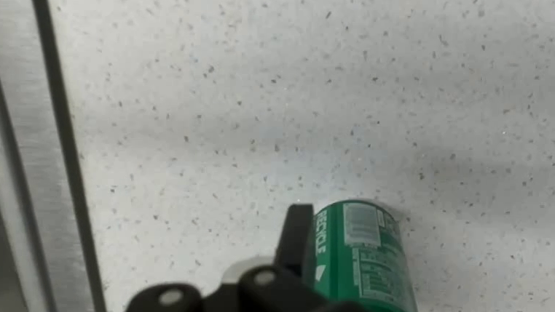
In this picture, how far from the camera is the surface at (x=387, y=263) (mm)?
237 mm.

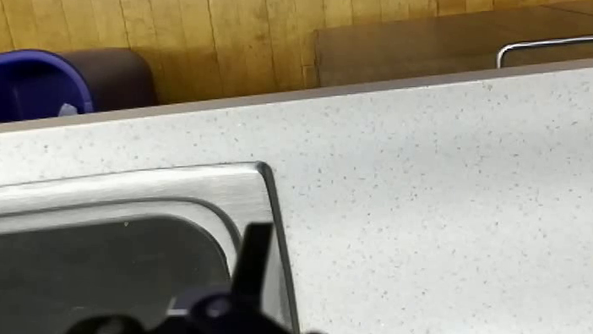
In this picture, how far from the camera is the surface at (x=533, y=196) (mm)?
472 mm.

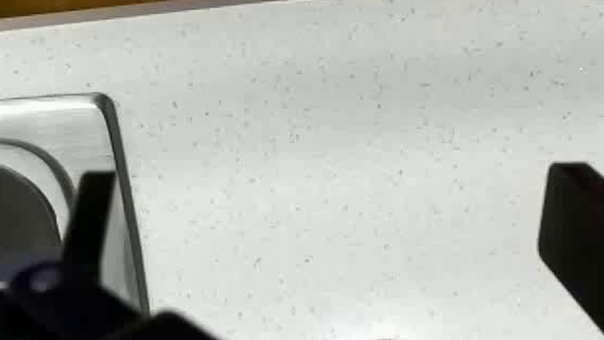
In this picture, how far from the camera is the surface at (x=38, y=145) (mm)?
452 mm.

